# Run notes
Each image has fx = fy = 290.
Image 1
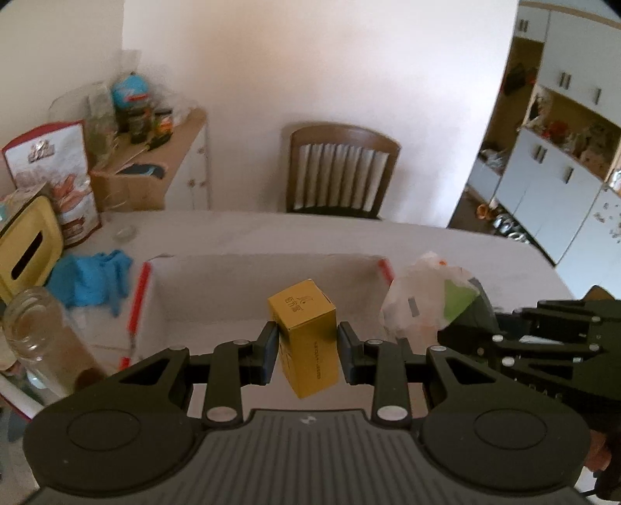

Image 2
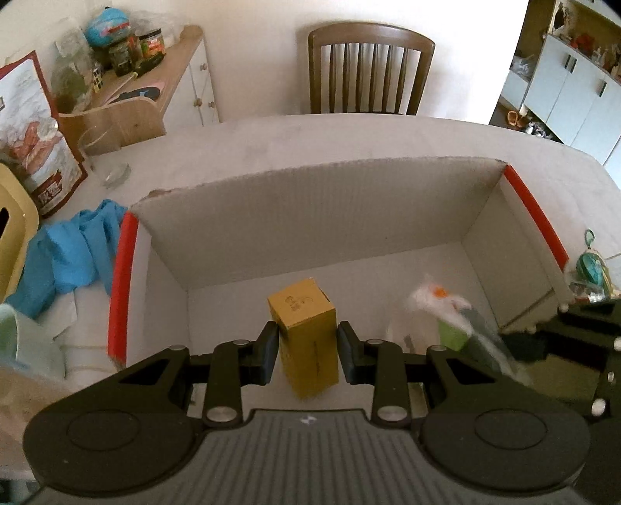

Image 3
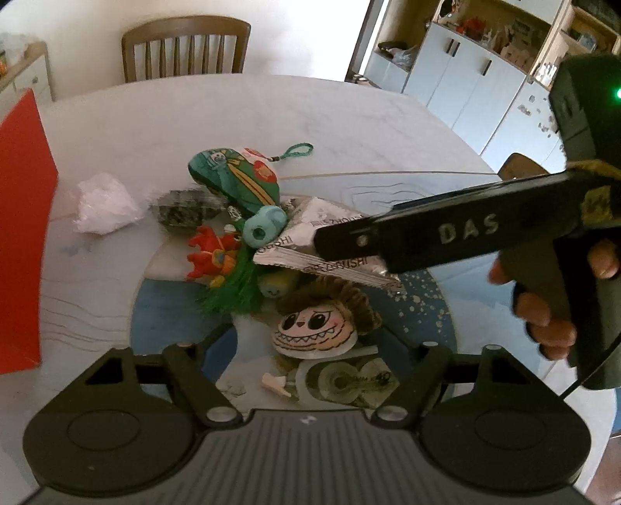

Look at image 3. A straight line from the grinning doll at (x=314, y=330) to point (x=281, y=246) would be 5 cm long.
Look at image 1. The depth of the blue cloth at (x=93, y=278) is 33 cm.
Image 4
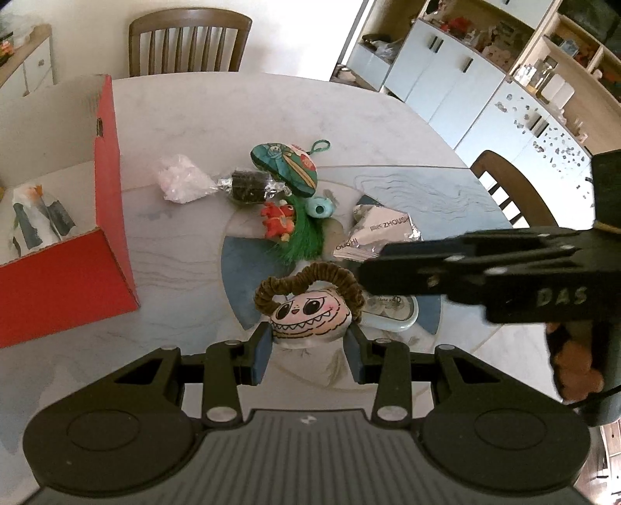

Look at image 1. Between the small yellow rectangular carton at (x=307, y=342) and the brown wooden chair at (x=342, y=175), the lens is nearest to the small yellow rectangular carton.
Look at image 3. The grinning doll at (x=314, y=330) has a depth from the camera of 15 cm.
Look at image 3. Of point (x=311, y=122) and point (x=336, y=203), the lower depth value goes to point (x=336, y=203).
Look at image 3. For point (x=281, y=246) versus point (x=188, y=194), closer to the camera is point (x=281, y=246).
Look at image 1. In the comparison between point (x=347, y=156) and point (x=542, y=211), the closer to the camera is point (x=347, y=156).
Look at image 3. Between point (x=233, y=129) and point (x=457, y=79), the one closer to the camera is point (x=233, y=129).
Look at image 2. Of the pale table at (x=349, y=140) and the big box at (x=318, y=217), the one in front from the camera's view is the big box.
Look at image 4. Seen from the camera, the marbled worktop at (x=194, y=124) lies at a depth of 34 cm.
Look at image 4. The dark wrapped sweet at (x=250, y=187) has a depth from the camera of 28 cm.
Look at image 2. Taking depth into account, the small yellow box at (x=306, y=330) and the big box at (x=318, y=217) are 9 cm apart.
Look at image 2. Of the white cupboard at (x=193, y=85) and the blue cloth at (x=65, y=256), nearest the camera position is the blue cloth.
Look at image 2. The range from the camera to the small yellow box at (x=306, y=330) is 14 cm.
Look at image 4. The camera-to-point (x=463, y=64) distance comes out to 158 cm.
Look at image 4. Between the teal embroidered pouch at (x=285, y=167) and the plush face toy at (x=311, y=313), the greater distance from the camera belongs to the teal embroidered pouch.
